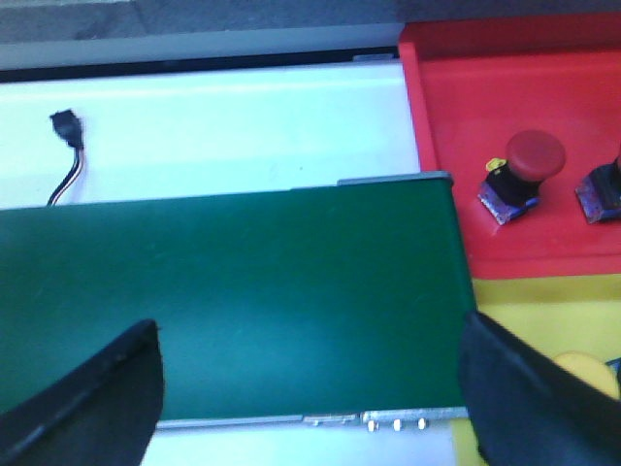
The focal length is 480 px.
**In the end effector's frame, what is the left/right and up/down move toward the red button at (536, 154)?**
Shift it 14.7 cm right and 0.0 cm up.

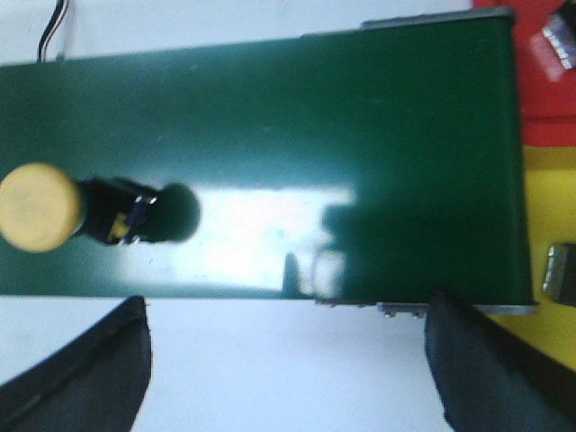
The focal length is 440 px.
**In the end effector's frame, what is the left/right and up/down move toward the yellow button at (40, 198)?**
Shift it 10.4 cm left and 0.9 cm up.

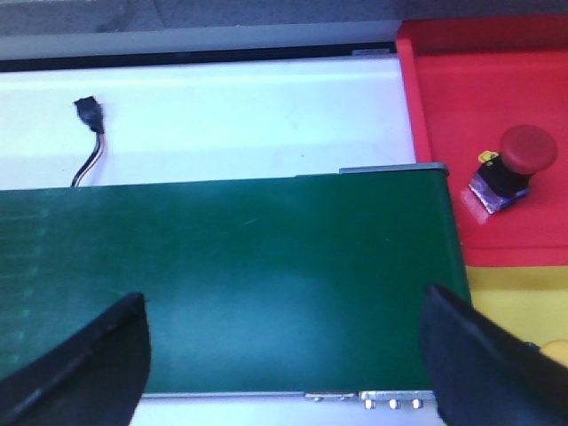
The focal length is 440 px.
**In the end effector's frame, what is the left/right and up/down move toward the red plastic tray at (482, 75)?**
Shift it 18.7 cm right and 3.6 cm up.

